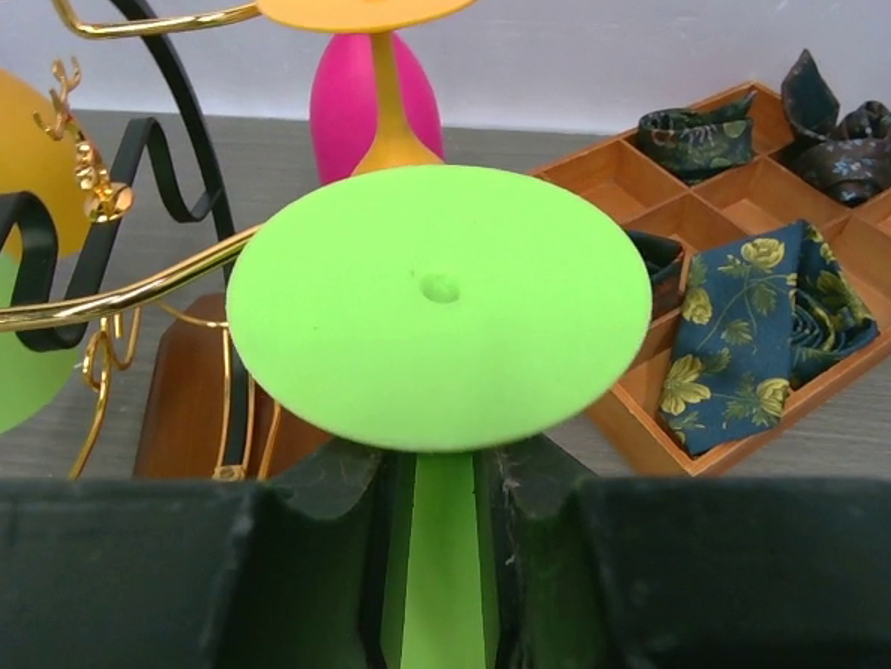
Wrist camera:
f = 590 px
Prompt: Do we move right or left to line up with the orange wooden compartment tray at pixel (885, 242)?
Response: right

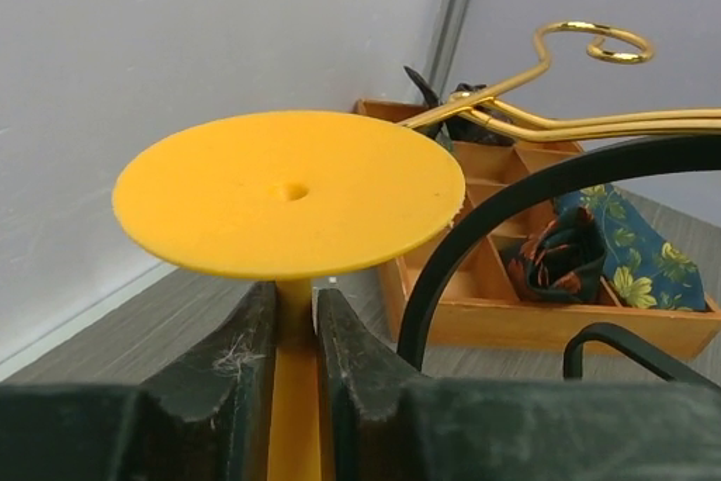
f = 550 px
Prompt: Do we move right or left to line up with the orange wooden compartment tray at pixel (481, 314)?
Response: right

